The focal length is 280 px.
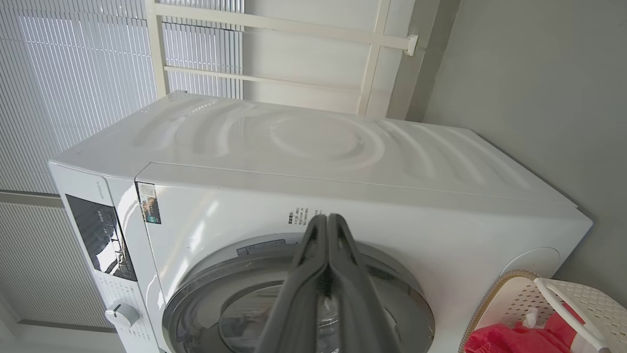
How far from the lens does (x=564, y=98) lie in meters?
0.516

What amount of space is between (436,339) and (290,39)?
106.8 centimetres

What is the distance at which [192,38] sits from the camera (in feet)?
3.479

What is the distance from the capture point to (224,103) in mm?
629

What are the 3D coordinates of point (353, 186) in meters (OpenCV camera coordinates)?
(0.057, 0.015, 0.402)

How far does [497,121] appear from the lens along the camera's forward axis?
0.714 metres

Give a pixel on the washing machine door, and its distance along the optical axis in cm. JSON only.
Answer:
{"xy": [410, 315], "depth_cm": 43.8}

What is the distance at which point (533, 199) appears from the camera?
435mm

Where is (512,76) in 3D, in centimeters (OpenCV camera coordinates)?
(48.9, -24.6, 66.5)

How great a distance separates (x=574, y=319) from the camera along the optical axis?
288 mm

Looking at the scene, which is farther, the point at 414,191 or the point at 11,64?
the point at 11,64

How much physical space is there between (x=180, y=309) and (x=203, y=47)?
3.225 feet

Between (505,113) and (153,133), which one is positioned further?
(505,113)

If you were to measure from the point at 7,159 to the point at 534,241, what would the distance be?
205.5cm

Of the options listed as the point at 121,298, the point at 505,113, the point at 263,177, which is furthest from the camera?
the point at 505,113

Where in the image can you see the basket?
[626,325]

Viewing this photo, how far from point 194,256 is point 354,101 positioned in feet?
3.094

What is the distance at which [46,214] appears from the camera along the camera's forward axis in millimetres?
1446

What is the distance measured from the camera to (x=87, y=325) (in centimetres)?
186.0
